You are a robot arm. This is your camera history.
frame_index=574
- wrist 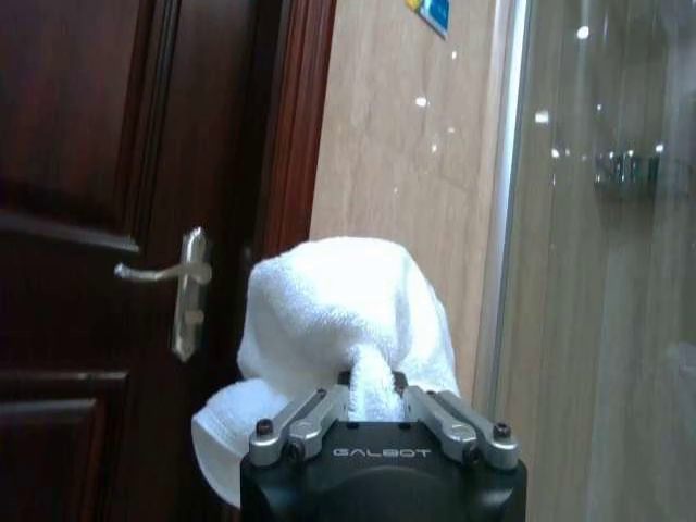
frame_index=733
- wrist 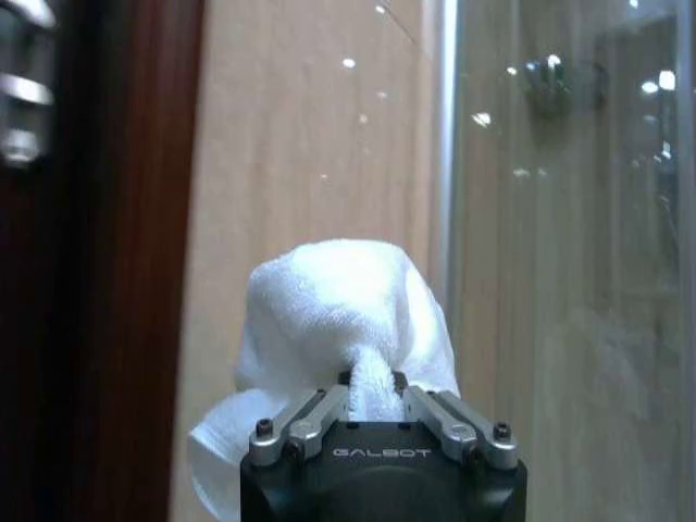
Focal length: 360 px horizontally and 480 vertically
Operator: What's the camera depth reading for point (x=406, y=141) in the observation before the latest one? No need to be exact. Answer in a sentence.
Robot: Point (x=406, y=141) in the observation before the latest one appears at a camera distance of 654 millimetres.
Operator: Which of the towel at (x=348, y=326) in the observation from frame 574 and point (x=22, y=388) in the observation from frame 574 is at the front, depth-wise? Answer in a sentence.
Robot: Depth-wise, of the towel at (x=348, y=326) in the observation from frame 574 and point (x=22, y=388) in the observation from frame 574, the nearer is the towel at (x=348, y=326) in the observation from frame 574.
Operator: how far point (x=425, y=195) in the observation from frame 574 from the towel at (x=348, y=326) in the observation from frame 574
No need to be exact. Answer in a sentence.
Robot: The direct distance between point (x=425, y=195) in the observation from frame 574 and the towel at (x=348, y=326) in the observation from frame 574 works out to 541 millimetres.
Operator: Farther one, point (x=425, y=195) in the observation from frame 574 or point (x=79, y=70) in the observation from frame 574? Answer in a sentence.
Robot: For point (x=425, y=195) in the observation from frame 574 versus point (x=79, y=70) in the observation from frame 574, the deeper object is point (x=425, y=195) in the observation from frame 574.
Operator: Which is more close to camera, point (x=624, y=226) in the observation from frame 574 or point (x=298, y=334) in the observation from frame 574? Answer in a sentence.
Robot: Of point (x=624, y=226) in the observation from frame 574 and point (x=298, y=334) in the observation from frame 574, the one in front from the camera's view is point (x=298, y=334) in the observation from frame 574.
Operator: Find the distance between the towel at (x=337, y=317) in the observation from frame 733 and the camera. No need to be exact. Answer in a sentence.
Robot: The camera depth at the towel at (x=337, y=317) in the observation from frame 733 is 198 millimetres.
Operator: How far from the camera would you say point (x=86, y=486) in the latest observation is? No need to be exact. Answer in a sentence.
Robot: The photo places point (x=86, y=486) in the latest observation at a depth of 301 millimetres.
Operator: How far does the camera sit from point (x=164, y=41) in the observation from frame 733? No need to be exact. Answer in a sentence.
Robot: Point (x=164, y=41) in the observation from frame 733 has a depth from the camera of 329 millimetres.
